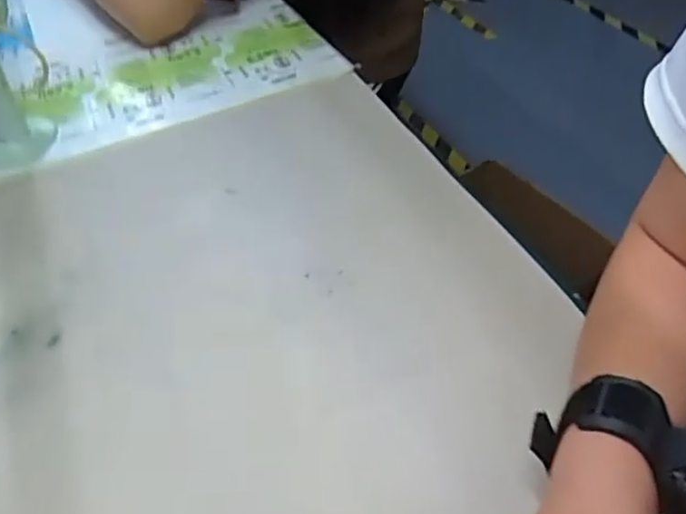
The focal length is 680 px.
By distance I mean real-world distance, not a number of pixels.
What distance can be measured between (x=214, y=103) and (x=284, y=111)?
0.228ft

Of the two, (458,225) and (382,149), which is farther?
(382,149)

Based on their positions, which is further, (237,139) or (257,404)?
(237,139)

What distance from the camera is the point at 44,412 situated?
0.426 m

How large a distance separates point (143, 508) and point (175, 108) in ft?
1.296

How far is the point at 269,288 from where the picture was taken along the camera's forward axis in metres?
0.477

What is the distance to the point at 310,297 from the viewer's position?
1.534 ft

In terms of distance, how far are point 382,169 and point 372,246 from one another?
97mm

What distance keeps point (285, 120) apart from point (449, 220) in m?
0.216

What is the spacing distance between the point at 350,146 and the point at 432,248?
152mm

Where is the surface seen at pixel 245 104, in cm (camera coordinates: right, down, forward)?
(-9.4, -14.8, 65.5)

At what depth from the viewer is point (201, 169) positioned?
0.578m

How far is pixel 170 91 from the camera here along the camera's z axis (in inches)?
26.68

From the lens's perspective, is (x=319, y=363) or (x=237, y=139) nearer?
(x=319, y=363)

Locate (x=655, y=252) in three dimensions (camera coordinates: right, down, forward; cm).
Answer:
(17.5, -0.3, 37.5)

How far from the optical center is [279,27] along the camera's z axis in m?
0.759

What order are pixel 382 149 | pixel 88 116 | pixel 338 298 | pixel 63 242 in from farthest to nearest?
pixel 88 116 > pixel 382 149 > pixel 63 242 > pixel 338 298

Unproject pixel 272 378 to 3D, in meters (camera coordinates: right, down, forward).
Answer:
(-0.042, 0.073, 0.426)

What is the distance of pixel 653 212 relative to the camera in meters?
0.382

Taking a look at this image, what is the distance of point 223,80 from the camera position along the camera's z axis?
2.246 ft

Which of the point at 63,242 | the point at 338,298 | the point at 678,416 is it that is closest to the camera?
the point at 678,416

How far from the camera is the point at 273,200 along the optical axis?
542 millimetres

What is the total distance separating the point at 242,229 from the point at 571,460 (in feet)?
1.013
